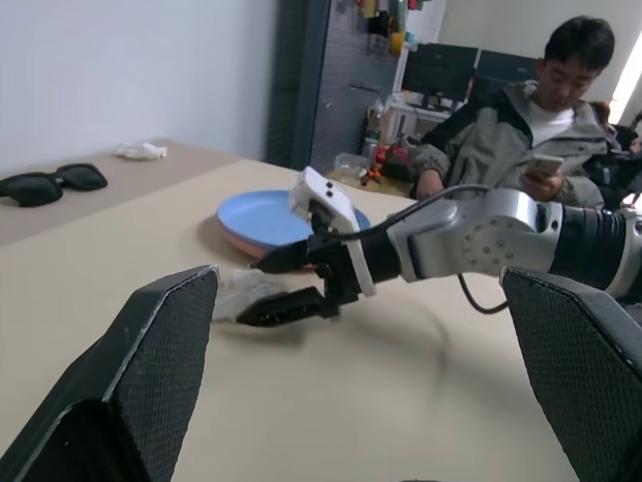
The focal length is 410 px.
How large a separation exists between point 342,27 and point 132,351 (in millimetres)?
1306

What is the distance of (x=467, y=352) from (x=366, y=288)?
11.6cm

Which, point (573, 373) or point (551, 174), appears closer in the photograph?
point (573, 373)

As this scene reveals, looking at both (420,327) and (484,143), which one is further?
(484,143)

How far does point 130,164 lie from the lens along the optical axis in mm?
686

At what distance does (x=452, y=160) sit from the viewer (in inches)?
51.09

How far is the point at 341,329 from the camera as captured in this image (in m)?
0.361

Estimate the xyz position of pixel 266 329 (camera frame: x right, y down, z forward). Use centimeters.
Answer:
(-4.6, 7.5, 34.4)

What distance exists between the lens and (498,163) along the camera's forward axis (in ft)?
4.040

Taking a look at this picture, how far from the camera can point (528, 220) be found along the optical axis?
0.945 ft

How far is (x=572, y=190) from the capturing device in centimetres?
107.4

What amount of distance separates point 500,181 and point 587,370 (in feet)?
4.223

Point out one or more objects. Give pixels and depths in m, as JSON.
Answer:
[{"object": "pink plate", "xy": [263, 243], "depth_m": 0.419}]

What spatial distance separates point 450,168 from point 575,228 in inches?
41.47

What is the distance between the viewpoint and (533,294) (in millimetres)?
88

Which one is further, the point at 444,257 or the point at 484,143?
the point at 484,143

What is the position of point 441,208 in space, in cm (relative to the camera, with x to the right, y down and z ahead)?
(9.6, -2.6, 32.5)

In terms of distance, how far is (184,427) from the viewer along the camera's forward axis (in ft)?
0.252
